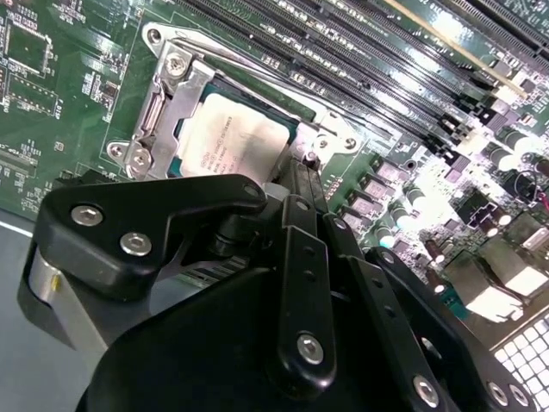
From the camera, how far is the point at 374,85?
0.468 feet

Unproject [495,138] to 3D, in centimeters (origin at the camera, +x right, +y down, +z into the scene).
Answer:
(10.1, -3.1, 15.4)

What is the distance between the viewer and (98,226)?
7.1 centimetres

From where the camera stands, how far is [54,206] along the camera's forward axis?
0.229 ft

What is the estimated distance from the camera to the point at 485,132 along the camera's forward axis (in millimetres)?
135

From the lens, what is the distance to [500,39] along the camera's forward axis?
0.431 ft

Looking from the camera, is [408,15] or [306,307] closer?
[306,307]

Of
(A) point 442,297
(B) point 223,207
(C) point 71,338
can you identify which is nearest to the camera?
(C) point 71,338

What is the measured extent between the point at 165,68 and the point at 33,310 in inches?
3.92

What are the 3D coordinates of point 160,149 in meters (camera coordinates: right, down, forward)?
(-0.052, -0.026, 0.154)

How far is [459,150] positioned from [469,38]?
4.4 centimetres

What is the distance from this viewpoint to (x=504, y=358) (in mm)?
170

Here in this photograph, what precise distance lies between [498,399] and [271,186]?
0.305ft

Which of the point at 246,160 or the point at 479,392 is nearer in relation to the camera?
the point at 479,392

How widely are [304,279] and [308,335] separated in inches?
0.65

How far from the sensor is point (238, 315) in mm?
73

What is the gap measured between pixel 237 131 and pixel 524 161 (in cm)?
13.6

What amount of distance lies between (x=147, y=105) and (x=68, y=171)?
6.0cm

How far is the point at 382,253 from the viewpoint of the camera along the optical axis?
121 mm

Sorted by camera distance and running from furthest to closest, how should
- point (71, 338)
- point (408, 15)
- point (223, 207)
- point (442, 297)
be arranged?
point (442, 297) → point (408, 15) → point (223, 207) → point (71, 338)

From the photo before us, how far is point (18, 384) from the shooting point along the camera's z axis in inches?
8.64

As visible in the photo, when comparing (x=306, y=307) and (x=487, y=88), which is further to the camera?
(x=487, y=88)

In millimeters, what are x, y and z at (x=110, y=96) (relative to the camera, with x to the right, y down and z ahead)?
(-72, -48, 148)
